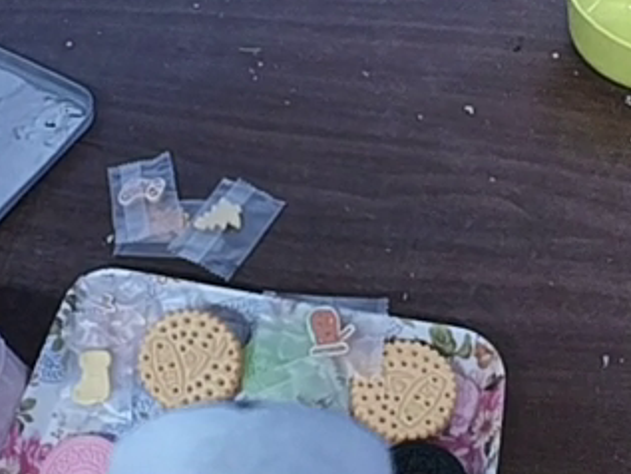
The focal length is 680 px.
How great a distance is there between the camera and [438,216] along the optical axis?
14.12 inches

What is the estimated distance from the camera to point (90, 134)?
1.303 feet

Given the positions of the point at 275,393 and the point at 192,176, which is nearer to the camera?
the point at 275,393

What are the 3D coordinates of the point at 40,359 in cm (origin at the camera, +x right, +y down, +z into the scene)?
(-12.9, 5.9, 29.9)

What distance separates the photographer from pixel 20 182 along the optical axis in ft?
1.230

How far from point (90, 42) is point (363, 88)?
19.8 cm

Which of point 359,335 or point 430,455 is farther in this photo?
point 359,335

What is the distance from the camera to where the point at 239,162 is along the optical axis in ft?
1.254

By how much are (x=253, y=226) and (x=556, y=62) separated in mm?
235

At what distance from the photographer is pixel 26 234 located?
1.174ft

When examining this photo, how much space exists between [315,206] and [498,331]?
118 millimetres

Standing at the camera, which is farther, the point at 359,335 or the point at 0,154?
the point at 0,154

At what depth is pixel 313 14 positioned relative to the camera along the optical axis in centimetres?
45.5

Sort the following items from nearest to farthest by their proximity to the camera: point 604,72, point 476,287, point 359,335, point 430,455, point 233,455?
point 233,455, point 430,455, point 359,335, point 476,287, point 604,72

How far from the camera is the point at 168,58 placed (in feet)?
1.424

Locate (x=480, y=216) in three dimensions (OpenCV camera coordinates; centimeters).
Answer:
(8.9, -1.1, 35.8)

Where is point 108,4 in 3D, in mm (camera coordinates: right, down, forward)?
(-154, -175, 472)

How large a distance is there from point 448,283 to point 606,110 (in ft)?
0.560

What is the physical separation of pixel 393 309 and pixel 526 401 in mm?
79

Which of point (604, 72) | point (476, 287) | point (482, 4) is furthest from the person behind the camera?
point (482, 4)

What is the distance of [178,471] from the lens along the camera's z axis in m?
0.075

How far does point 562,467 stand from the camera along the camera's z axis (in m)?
0.283
